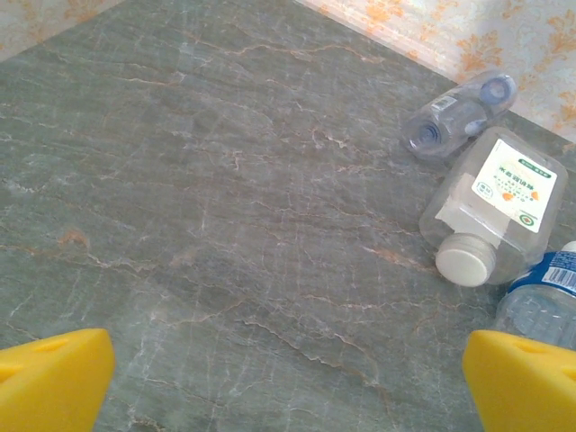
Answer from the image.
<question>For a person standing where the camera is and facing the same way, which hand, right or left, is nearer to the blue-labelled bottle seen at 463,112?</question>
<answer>right</answer>
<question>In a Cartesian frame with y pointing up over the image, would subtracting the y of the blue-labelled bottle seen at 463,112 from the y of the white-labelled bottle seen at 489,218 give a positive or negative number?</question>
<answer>negative</answer>
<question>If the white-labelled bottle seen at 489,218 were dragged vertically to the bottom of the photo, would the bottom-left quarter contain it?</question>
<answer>no</answer>
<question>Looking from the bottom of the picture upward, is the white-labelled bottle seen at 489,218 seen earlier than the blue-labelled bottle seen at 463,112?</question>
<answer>yes</answer>
